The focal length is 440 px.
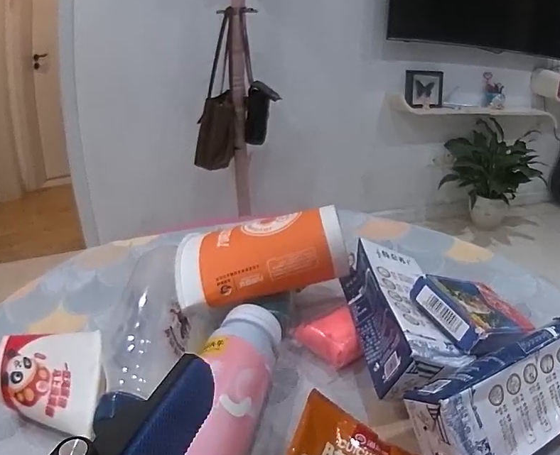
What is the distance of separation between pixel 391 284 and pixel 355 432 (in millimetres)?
106

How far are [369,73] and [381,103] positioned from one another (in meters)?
0.15

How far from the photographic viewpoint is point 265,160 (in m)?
1.85

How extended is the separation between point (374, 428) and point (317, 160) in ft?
5.65

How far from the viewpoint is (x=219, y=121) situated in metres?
1.43

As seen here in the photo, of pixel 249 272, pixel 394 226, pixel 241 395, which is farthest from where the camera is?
pixel 394 226

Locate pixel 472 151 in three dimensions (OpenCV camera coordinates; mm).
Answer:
(891, -365, 1887)

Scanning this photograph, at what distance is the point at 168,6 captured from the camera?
4.943 feet

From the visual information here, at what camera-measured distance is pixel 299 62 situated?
5.609ft

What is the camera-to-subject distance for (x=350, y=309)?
0.979 ft

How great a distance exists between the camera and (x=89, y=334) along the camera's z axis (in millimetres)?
292

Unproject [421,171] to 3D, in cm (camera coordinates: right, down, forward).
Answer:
(68.1, -27.7, 203.4)

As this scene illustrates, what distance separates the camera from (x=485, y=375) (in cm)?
18.9

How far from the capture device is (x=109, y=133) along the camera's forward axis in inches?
65.62

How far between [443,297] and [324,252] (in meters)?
0.08

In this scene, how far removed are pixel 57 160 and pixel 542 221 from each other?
331.1 cm

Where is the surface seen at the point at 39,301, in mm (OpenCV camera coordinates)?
(-235, 66, 370)

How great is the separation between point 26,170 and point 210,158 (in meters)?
2.22

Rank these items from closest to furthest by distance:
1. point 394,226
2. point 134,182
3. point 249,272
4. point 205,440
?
point 205,440
point 249,272
point 394,226
point 134,182

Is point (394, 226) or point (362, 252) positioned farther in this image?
point (394, 226)

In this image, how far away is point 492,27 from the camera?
1.73 metres

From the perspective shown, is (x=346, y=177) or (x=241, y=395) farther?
(x=346, y=177)

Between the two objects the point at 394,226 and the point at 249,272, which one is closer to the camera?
the point at 249,272
